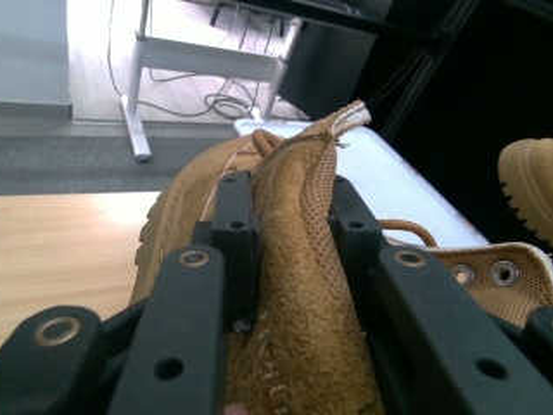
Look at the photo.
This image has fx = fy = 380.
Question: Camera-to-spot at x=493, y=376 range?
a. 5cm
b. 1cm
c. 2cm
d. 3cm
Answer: a.

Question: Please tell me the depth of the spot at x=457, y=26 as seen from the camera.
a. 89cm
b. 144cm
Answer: b.

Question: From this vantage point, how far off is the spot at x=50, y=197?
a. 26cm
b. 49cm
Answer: b.

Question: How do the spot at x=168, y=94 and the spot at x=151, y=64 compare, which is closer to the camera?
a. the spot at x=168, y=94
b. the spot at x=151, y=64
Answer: b.

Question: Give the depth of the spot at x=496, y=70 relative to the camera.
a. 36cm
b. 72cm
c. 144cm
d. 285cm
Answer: c.

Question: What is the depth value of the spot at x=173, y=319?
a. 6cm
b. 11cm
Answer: a.

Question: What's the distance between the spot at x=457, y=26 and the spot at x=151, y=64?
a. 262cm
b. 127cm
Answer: b.

